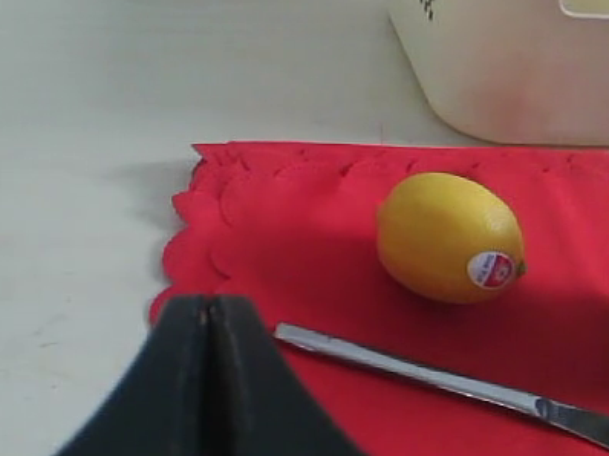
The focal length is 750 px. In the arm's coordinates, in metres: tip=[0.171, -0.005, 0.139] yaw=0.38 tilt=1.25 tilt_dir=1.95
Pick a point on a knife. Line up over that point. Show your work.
Knife: at (485, 390)
Spot straight below the gripper: below the picture
Error right in the picture ≈ 0.112 m
Error up in the picture ≈ 0.105 m
Picture right, in the arm's axes = (cos(yaw), sin(yaw)) = (cos(0.38), sin(0.38)) = (0.929, 0.371)
Picture up, in the arm's axes = (-sin(yaw), cos(yaw)) = (-0.371, 0.929)
Move = error right × picture right + error up × picture up = 0.112 × (0.929, 0.371) + 0.105 × (-0.371, 0.929) = (0.065, 0.139) m
Target = tip + move = (0.171, -0.005) + (0.065, 0.139) = (0.236, 0.134) m
Distance to move = √(0.065² + 0.139²) = 0.153 m
Already lined up (within 0.02 m)? 0.153 ≥ 0.02, so no
